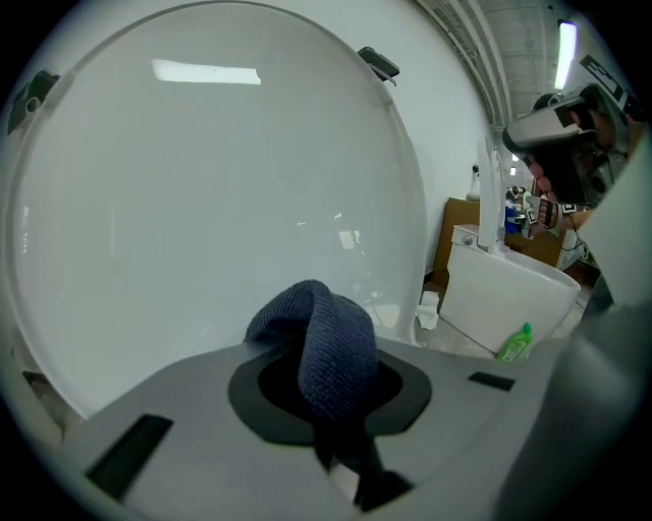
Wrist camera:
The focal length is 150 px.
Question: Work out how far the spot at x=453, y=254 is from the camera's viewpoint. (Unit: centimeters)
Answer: about 62.3 cm

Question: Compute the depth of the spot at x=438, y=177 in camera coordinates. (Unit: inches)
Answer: about 29.3 in

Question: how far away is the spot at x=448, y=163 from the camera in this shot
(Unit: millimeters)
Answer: about 776 mm

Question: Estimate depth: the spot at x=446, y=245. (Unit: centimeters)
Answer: about 93.5 cm

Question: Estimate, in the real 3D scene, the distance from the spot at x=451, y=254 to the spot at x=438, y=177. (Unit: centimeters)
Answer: about 49.0 cm

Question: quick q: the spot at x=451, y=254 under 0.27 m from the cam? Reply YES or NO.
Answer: NO

